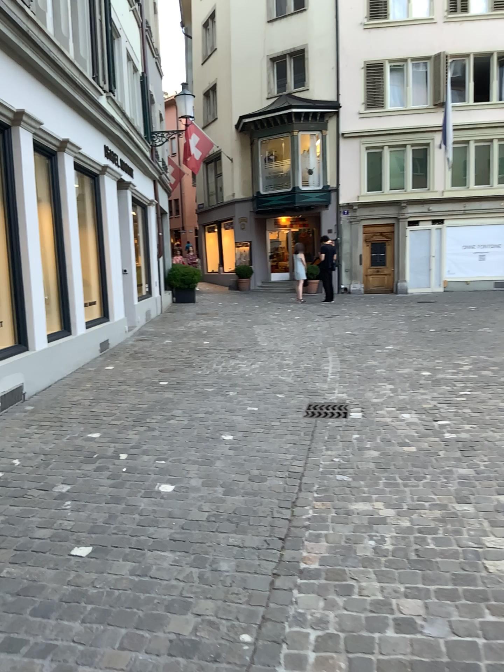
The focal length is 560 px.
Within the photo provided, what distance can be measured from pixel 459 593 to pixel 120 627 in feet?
4.16

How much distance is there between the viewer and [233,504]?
298cm

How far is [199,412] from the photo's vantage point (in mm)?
4672

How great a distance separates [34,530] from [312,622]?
1.45 m

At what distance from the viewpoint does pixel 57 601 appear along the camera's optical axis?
2.16 m

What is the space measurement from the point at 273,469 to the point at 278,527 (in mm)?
740

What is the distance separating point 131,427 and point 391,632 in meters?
2.73

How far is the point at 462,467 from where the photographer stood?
3314 millimetres

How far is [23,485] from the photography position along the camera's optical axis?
3219mm

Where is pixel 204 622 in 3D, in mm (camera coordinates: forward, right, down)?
(2029, -167, 1065)

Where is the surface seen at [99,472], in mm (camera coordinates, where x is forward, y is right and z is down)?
(3393, -917, 873)

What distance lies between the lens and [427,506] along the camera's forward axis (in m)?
2.85

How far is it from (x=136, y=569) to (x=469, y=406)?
10.2 feet

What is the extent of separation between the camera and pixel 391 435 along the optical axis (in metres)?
3.98

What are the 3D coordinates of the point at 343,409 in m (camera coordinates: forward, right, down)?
(4.65, 0.77, 0.67)

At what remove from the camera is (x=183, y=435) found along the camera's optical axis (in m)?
4.08

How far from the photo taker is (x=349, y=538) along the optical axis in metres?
2.60
